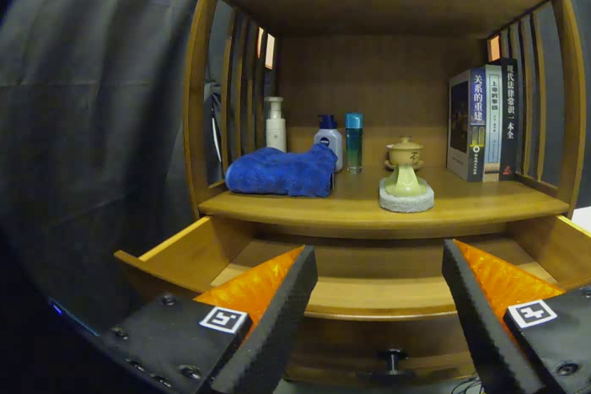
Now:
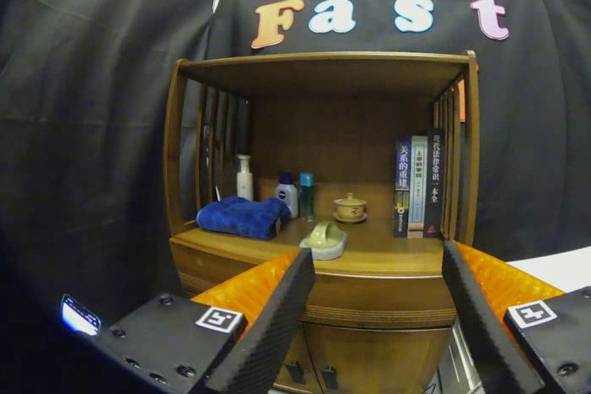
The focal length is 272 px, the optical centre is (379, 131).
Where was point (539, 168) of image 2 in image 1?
hidden
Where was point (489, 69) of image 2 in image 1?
hidden
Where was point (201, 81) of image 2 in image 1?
[231, 4]
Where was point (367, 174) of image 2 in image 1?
[419, 116]
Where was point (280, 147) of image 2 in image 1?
[315, 90]
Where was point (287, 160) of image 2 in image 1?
[325, 104]
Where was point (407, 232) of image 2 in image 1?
[483, 174]
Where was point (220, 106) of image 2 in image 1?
[250, 37]
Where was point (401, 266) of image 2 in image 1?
[507, 207]
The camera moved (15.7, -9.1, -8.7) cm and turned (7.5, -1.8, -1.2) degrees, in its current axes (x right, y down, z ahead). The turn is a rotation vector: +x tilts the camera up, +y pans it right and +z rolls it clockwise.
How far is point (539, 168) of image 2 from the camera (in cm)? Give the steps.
In image 1: hidden, so can't triangulate
Depth ≈ 105.9 cm
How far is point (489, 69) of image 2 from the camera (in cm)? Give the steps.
In image 1: hidden, so can't triangulate
Depth ≈ 112.4 cm
